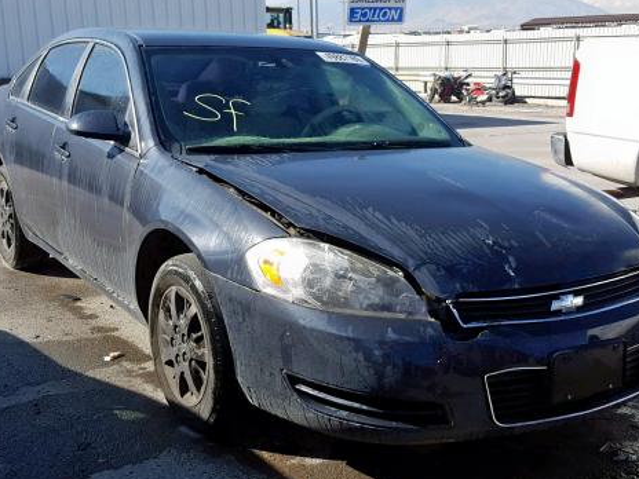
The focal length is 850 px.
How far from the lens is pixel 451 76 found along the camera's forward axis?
1172 inches

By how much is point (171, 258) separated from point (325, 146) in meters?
0.91

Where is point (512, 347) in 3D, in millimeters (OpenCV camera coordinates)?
(628, 351, 2762)

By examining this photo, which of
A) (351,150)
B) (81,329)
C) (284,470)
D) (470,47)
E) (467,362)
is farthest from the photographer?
(470,47)

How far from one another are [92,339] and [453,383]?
2.59 meters

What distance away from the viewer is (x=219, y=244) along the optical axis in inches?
125

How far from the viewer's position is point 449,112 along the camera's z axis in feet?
84.5

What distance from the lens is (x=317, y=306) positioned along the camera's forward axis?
2859 mm

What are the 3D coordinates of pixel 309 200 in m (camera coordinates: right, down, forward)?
(-0.04, -0.15, 3.19)

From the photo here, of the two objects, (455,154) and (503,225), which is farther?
(455,154)

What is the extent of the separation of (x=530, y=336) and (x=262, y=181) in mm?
1219

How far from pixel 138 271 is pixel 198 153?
61 centimetres

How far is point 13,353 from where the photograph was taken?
4.47 m

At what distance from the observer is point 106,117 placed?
12.9ft

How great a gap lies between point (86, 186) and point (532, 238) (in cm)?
232

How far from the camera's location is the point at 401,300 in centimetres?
280

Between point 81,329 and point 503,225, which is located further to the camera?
point 81,329

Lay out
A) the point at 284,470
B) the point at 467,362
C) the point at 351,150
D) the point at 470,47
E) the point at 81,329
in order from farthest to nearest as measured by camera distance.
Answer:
the point at 470,47, the point at 81,329, the point at 351,150, the point at 284,470, the point at 467,362

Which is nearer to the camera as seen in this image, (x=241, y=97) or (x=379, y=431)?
(x=379, y=431)

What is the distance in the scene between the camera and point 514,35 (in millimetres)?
31639

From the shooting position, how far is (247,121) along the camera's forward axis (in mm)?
4045

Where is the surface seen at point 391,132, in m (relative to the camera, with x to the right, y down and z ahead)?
(0.37, -0.54, 4.30)

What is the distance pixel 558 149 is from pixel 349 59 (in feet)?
7.85
